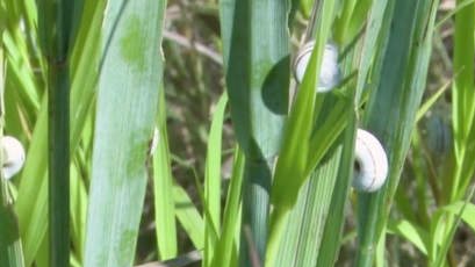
### Quick check: how far is the white snail shell seen at 368,163 from the yellow-green grass blade seen at 165,209?
10.5 cm

### What distance is the yellow-green grass blade seen at 165,209 from the camera at?
44.2 cm

### How long is the white snail shell seen at 368,163 physically?
1.3 cm

